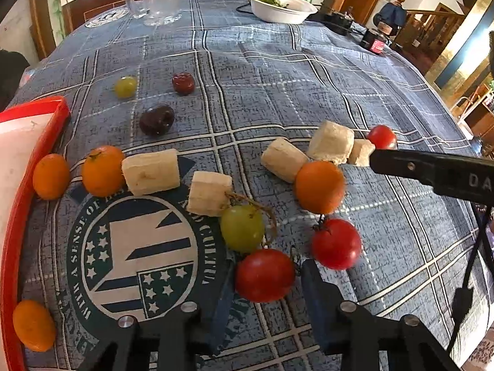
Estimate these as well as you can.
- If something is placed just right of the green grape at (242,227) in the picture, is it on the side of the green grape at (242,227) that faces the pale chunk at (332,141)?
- yes
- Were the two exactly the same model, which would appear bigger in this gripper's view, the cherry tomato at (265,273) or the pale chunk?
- the cherry tomato
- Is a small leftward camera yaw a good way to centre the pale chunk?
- no
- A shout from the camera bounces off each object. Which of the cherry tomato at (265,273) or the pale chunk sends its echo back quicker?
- the cherry tomato
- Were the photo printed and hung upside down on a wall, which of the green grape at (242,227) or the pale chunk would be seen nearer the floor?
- the pale chunk
